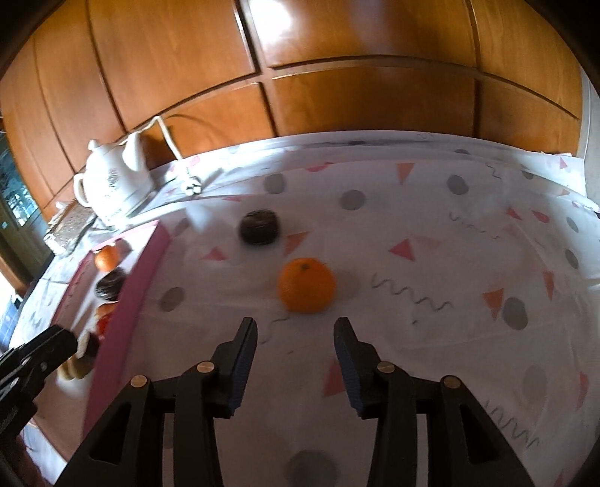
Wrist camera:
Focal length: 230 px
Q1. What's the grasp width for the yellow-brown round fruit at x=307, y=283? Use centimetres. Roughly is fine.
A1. 4 cm.

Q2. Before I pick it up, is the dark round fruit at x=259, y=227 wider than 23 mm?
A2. Yes.

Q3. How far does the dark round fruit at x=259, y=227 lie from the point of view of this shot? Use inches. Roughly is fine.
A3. 8 in.

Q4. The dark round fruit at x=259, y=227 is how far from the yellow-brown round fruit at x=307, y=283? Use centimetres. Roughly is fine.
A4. 9 cm.

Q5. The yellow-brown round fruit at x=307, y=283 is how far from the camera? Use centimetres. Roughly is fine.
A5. 15 cm.

